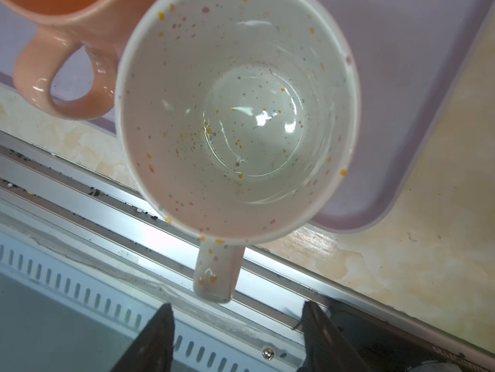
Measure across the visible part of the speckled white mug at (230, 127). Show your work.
Real size ≈ 8.6 cm
Edges: (135, 178), (353, 62)
Size in pixels = sqrt((353 - 135)^2 + (178 - 62)^2) = 247 px
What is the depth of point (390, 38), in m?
0.154
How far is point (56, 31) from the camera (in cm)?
10.1
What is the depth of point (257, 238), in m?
0.092
